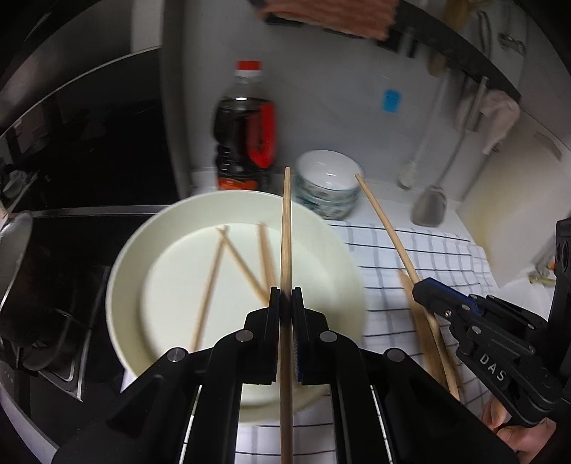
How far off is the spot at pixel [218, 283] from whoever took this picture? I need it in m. ~0.264 metres
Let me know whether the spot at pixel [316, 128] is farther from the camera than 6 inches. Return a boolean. True
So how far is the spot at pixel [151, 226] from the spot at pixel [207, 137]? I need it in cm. ~20.7 centimetres
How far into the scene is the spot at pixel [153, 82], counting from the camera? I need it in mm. ~199 millimetres
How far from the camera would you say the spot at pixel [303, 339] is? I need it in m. ~0.075 metres
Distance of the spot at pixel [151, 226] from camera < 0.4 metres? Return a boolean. True
